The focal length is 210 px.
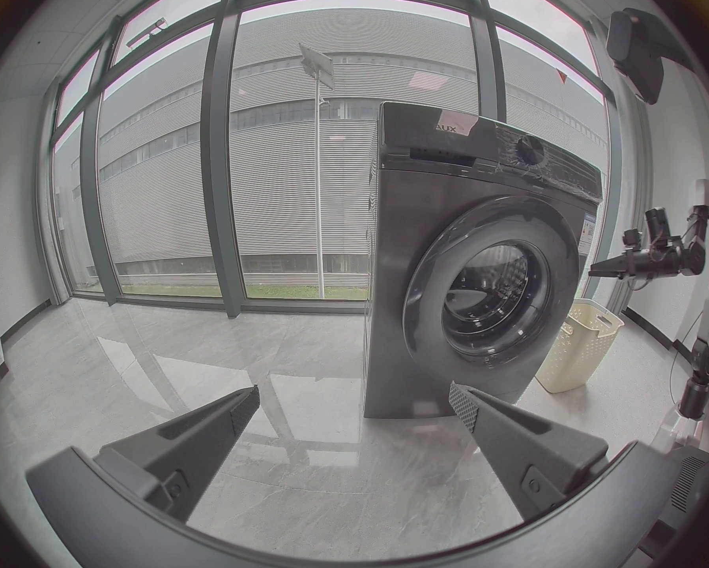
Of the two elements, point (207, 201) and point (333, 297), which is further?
point (333, 297)

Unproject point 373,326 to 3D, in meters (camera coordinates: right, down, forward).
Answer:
(0.043, 0.094, 0.449)

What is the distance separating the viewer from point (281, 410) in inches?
24.61

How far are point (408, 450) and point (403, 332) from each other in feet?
1.364

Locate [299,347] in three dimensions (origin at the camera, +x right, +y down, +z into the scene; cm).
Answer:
(-26.7, 30.9, 95.0)

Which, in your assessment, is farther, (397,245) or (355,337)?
(355,337)

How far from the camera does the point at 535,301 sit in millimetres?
432

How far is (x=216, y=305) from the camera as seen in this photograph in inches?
48.01

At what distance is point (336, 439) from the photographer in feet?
1.793

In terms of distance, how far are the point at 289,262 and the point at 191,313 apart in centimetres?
81.0

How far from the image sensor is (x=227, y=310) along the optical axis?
1.135 m

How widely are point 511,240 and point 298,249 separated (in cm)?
103.4

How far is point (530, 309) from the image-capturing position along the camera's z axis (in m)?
0.448

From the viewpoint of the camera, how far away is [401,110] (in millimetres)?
274

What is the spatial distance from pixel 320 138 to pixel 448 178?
34.67 inches

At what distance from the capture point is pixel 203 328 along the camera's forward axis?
1.032m

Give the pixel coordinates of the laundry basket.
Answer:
[580, 343]

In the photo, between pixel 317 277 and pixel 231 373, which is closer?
pixel 231 373
